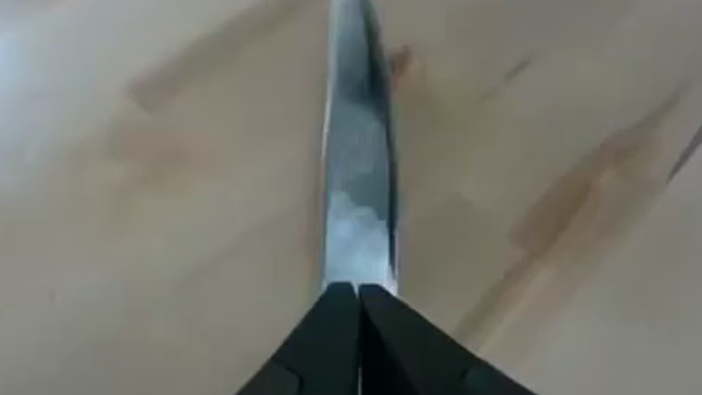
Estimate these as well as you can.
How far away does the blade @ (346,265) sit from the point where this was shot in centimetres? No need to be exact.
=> Approx. 15 cm
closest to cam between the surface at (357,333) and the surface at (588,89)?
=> The surface at (357,333)
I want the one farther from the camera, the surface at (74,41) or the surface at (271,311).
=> The surface at (74,41)
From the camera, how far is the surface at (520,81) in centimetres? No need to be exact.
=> Approx. 19 cm
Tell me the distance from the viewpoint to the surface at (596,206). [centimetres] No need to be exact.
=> Approx. 17 cm
